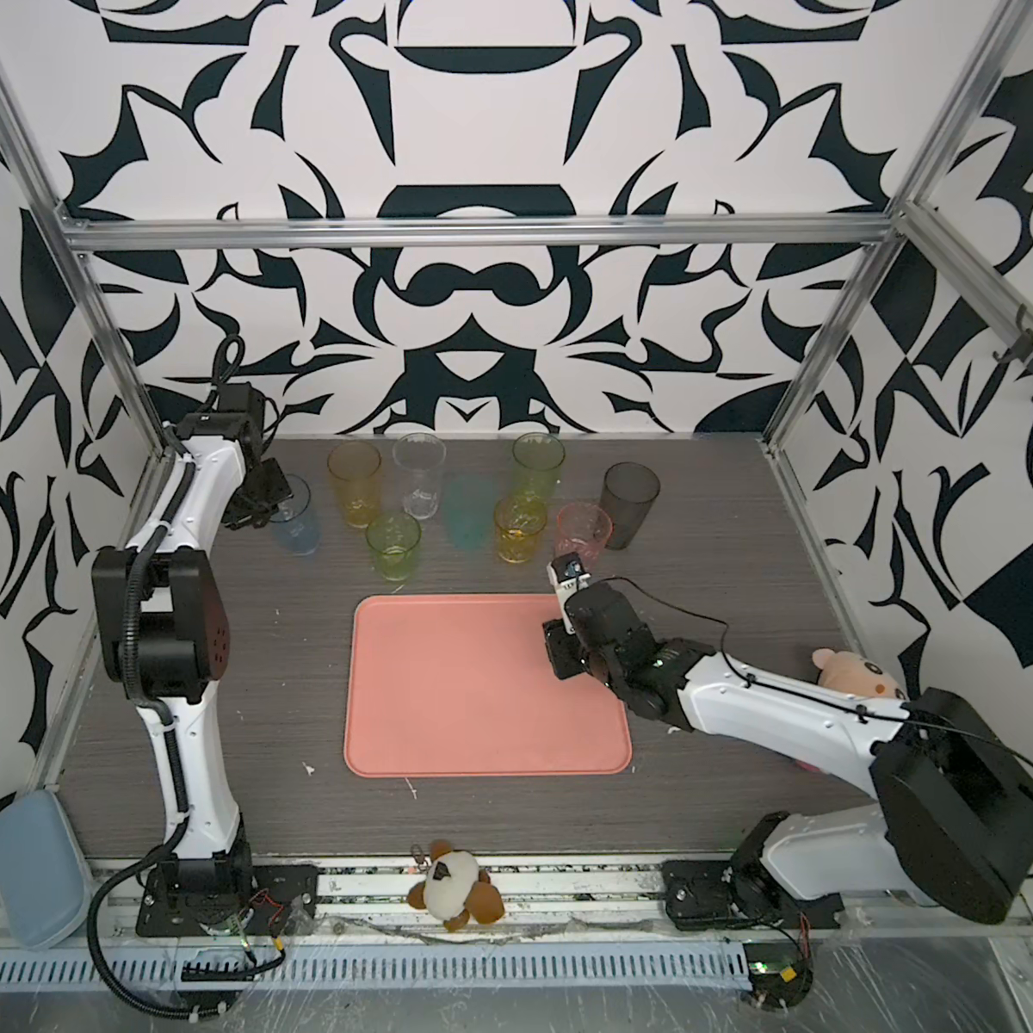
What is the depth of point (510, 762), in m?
0.85
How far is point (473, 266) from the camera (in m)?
1.02
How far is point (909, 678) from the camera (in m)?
0.94
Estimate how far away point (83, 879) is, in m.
0.74
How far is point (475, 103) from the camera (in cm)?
84.4
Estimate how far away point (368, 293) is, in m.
1.06
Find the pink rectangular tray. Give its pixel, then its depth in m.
(473, 692), 0.913 m
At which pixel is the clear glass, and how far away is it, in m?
(418, 458), 1.038 m
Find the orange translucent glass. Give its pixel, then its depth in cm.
(355, 463), 101.6 cm
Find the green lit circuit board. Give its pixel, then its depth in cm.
(775, 970), 72.1 cm
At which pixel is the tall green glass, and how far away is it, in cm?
(537, 454), 104.6 cm
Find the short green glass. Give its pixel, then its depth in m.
(393, 536), 1.064 m
